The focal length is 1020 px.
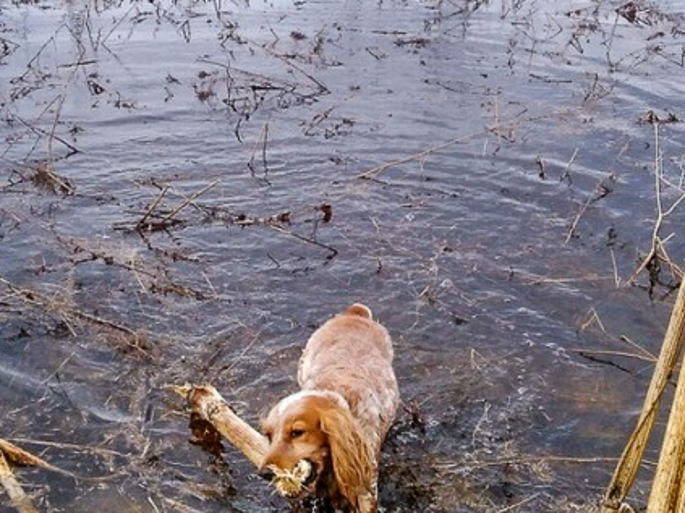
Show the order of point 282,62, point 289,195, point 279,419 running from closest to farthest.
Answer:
point 279,419
point 289,195
point 282,62

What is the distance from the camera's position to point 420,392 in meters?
4.54

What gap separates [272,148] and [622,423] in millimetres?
3445

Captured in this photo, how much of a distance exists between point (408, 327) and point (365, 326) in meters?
0.75

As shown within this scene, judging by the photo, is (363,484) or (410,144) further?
(410,144)

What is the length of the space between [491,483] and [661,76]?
5457 mm

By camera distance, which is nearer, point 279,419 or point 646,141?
point 279,419

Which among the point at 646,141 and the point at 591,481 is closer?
the point at 591,481

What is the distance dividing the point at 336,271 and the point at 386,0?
6.05 metres

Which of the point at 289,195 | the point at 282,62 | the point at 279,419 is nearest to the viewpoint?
the point at 279,419

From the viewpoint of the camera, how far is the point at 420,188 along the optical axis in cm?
650

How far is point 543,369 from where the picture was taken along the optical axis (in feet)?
15.5

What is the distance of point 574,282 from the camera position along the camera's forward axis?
5.42 metres

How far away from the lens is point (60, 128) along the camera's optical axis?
727 centimetres

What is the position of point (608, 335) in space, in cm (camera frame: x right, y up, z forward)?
(127, -38, 499)

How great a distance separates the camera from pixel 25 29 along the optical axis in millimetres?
9593

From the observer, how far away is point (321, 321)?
505 centimetres

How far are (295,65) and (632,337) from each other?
462 centimetres

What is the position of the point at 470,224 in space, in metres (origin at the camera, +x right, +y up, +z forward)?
(0.75, 0.19, 6.02)

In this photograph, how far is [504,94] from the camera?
806cm

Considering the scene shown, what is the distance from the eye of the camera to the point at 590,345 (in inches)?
193

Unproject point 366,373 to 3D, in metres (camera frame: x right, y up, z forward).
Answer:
(0.09, -0.44, 3.92)

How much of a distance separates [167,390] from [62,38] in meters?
5.88
